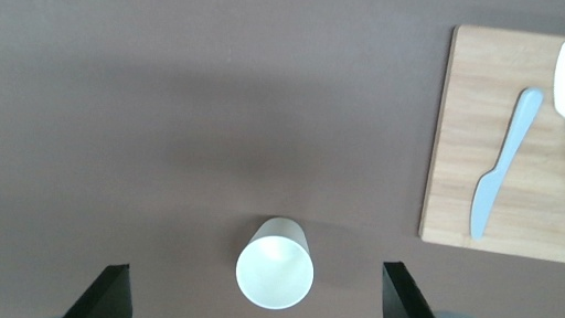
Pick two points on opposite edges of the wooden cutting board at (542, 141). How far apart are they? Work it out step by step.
Real size ≈ 23.9 cm
Edges: (526, 255), (558, 37)
Apparent size = √((558 − 526)² + (255 − 37)²) = 220 px
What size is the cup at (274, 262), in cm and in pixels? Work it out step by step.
Real size ≈ 9.4 cm
Edges: (274, 218), (274, 308)
Apparent size = 308 − 218 = 90 px
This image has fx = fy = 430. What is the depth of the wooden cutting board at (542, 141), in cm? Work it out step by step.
Depth = focal length × real size ÷ apparent size = 430 × 23.9 ÷ 220 = 46.7 cm
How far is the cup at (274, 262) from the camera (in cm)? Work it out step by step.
Depth = focal length × real size ÷ apparent size = 430 × 9.4 ÷ 90 = 44.9 cm
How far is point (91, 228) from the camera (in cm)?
51.3
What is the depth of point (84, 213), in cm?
51.2
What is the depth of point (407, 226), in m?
0.485
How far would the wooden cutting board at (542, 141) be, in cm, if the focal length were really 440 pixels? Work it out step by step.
Depth = focal length × real size ÷ apparent size = 440 × 23.9 ÷ 220 = 47.8 cm
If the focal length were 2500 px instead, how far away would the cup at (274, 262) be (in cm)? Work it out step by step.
Depth = focal length × real size ÷ apparent size = 2500 × 9.4 ÷ 90 = 261.1 cm
